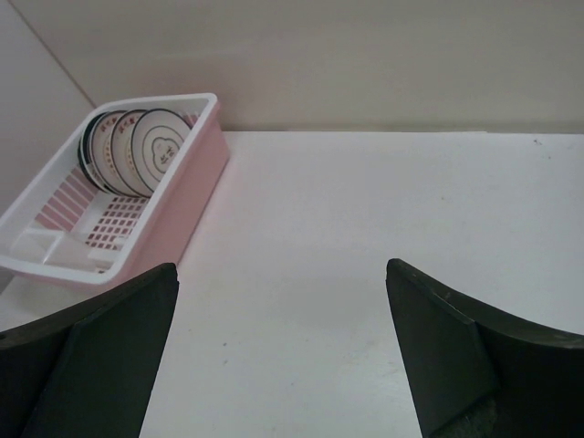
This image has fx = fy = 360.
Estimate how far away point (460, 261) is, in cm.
54.7
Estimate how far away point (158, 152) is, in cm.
68.8
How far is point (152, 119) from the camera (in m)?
0.682
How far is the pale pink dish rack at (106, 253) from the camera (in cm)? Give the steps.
Real size ≈ 43.0 cm
Opposite edges: (53, 282), (212, 94)
Size in pixels = √((212 - 53)² + (282 - 94)²) = 246 px
Depth = focal length × real size / size in pixels = 360 × 43.0 / 246 = 62.9 cm
